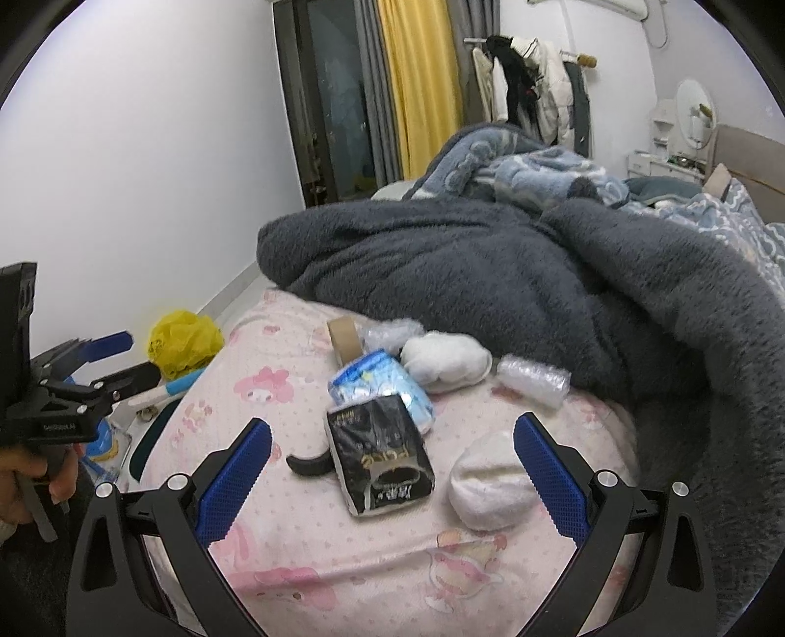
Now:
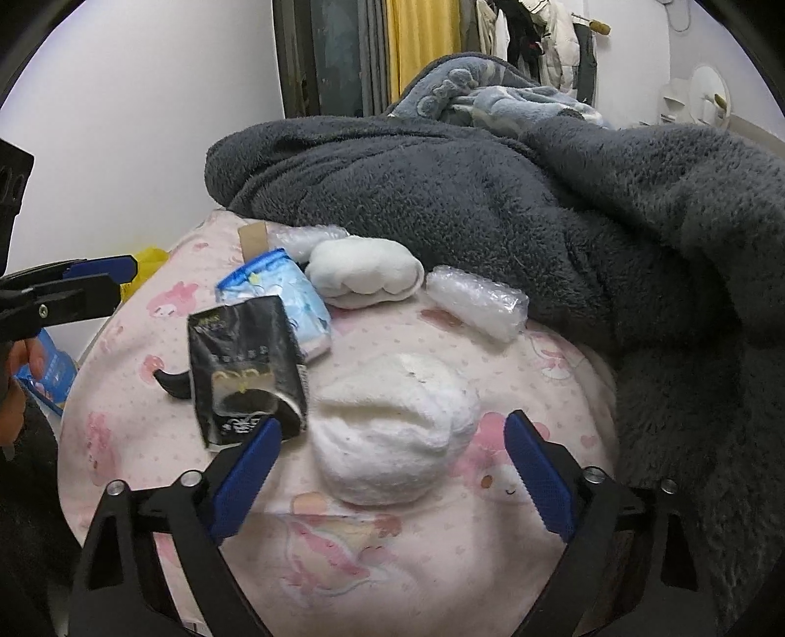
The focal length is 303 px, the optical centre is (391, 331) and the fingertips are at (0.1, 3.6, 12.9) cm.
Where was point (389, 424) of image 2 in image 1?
[511, 477]
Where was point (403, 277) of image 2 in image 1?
[480, 367]
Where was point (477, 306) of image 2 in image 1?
[536, 385]
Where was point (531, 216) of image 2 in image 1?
[569, 310]
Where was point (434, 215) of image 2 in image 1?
[496, 314]
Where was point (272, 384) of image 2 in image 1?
[415, 462]
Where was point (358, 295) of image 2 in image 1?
[447, 383]
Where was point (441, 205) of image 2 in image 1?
[500, 305]
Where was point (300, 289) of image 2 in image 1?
[407, 384]
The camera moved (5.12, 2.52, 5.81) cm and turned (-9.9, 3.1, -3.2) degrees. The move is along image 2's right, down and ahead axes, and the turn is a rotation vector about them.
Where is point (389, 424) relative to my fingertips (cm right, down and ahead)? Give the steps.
Same point in image 1: (511, 477)
Lens distortion: too large to triangulate
Depth ≈ 9.1 cm
Right of the camera = (x - centre x) × depth / focal length = (389 - 391) × 9.1 / 303 = -0.1 cm
Down from the camera = (y - centre y) × depth / focal length = (424 - 331) × 9.1 / 303 = 2.8 cm
Offset = (right, down, depth) - fingertips = (-0.1, 2.8, 9.1) - (0.1, 3.6, 12.9) = (-0.2, -0.8, -3.8) cm
Between the fingers? maybe
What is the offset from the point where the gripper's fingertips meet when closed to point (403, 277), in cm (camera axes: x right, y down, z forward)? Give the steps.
Same point in image 1: (480, 367)
Lens distortion: too large to triangulate
Depth ≈ 18.6 cm
Right of the camera = (x - centre x) × depth / focal length = (403 - 391) × 18.6 / 303 = 0.7 cm
Down from the camera = (y - centre y) × depth / focal length = (277 - 331) × 18.6 / 303 = -3.3 cm
Offset = (right, down, depth) - fingertips = (0.7, -3.3, 18.6) - (0.1, 3.6, 12.9) = (0.6, -6.9, 5.7) cm
Between the fingers? no
